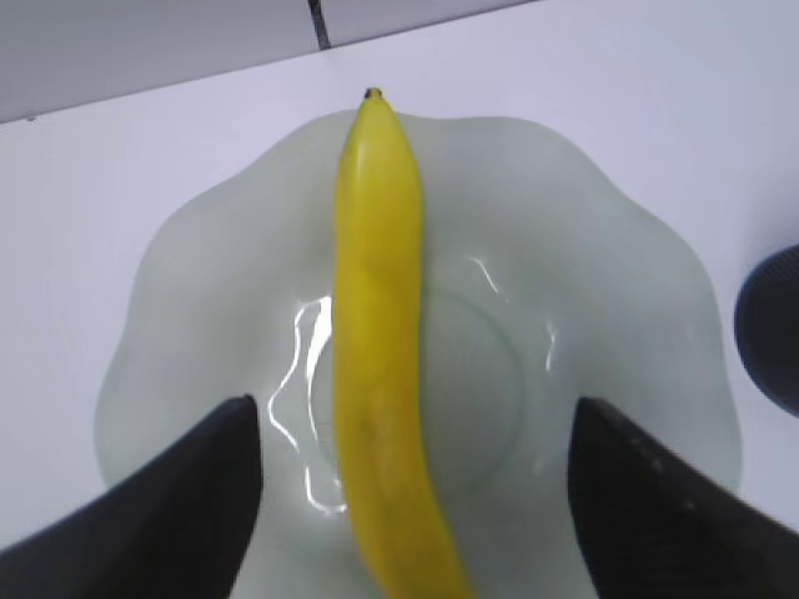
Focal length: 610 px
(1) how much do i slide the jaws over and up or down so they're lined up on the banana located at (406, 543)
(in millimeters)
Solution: 1 millimeter to the left / 83 millimeters down
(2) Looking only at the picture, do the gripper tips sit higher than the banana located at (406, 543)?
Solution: Yep
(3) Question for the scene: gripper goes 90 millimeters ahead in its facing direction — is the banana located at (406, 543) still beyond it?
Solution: Nope
